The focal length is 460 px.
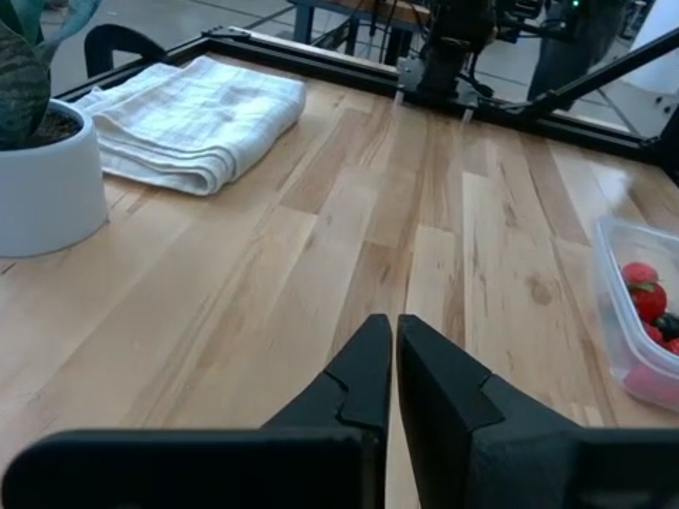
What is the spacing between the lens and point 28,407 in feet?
0.753

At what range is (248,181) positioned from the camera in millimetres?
435

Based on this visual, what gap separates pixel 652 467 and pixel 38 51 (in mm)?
314

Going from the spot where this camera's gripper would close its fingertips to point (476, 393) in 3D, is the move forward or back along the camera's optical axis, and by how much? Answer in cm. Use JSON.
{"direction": "back", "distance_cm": 4.3}

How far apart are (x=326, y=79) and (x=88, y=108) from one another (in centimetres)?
38.1

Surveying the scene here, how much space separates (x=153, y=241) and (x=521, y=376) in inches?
10.92

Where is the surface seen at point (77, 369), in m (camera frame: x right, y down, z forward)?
(-0.141, 0.062, 0.250)

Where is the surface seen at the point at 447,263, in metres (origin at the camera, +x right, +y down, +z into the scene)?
(0.092, 0.008, 0.384)

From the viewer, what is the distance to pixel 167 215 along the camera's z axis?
1.223 feet

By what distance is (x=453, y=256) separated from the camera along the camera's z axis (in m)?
0.395

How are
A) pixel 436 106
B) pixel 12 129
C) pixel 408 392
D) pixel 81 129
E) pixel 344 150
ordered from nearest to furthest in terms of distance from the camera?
pixel 408 392
pixel 12 129
pixel 81 129
pixel 344 150
pixel 436 106

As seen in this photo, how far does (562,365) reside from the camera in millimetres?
311

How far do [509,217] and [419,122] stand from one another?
0.795ft

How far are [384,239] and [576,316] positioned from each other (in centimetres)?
16.8

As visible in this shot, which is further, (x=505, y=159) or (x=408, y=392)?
(x=505, y=159)

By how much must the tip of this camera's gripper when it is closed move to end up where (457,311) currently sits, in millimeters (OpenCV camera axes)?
(74, 23, 229)

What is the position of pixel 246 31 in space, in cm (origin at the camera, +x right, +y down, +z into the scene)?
(-15.9, -38.4, 79.6)

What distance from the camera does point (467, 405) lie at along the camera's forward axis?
0.207ft

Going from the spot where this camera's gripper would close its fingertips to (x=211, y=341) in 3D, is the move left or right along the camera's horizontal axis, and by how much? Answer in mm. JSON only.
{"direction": "left", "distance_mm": 92}

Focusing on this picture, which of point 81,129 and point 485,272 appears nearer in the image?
point 81,129

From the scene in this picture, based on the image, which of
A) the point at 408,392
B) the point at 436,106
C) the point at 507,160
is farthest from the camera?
the point at 436,106

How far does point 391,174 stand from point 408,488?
0.343 m

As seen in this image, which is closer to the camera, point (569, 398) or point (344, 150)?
point (569, 398)

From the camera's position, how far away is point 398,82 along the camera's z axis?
0.714m

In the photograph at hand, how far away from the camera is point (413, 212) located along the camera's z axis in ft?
1.450

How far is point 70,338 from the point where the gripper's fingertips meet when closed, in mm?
231

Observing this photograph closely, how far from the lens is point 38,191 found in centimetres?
29.0
